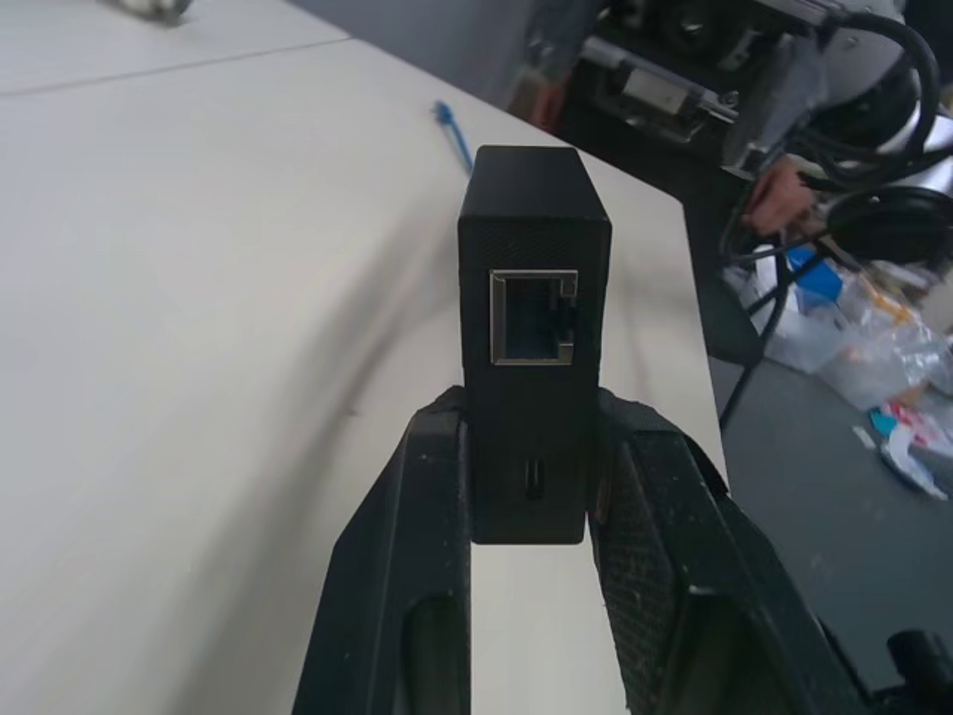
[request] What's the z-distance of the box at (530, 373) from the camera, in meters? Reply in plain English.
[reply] Along the camera's viewing axis, the box at (530, 373) is 0.084 meters out.
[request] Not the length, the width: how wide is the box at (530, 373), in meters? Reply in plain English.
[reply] Side to side, the width of the box at (530, 373) is about 0.020 meters.
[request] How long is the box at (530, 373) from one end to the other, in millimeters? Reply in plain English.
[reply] The length of the box at (530, 373) is about 73 millimeters.
